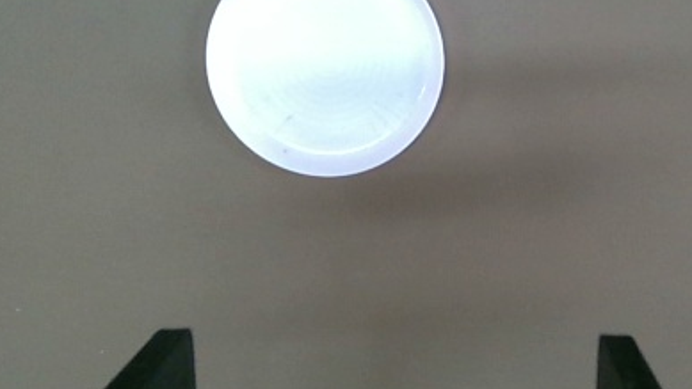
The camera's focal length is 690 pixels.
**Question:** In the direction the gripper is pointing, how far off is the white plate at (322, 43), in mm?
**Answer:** 401 millimetres

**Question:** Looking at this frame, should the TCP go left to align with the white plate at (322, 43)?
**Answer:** yes

